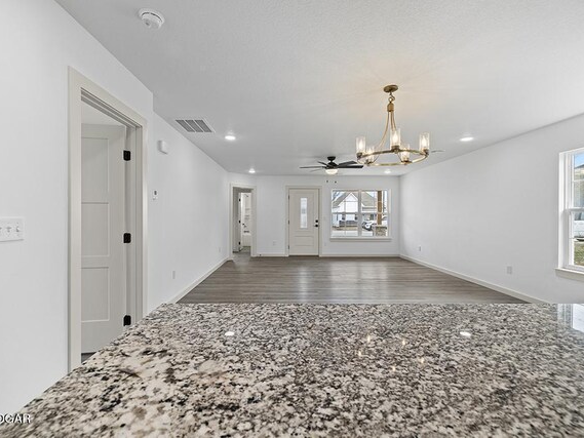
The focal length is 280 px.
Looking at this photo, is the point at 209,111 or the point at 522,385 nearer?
the point at 522,385

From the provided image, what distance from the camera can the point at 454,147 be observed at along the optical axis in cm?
493

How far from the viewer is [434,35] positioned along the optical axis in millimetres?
1877

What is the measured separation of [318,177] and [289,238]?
1.95 metres

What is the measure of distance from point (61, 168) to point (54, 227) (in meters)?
0.35

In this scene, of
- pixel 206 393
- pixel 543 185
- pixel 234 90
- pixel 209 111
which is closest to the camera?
pixel 206 393

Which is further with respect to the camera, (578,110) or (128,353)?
(578,110)

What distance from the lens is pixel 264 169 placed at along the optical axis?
23.3ft

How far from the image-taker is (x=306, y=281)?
5237mm

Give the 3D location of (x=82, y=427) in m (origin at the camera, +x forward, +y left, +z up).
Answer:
(0.41, 0.32, -0.32)

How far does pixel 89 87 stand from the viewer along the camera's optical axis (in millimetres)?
1823

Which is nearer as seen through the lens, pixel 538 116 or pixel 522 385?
pixel 522 385

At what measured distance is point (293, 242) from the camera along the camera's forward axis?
8.29 meters

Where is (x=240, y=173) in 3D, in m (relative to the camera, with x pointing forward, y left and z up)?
(7.75, 1.45, 1.26)

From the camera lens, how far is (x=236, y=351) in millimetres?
677

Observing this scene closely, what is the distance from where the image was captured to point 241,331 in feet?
2.62

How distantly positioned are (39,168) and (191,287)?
340 cm

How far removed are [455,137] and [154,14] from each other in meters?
4.26

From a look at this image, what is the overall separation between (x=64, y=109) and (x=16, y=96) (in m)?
0.32

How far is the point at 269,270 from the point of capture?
6222 millimetres

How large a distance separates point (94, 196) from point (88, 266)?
25.1 inches

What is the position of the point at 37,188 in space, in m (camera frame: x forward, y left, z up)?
(1.44, 1.36, 0.16)

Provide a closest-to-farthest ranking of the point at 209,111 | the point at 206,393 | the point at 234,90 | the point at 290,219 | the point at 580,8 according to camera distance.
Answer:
1. the point at 206,393
2. the point at 580,8
3. the point at 234,90
4. the point at 209,111
5. the point at 290,219
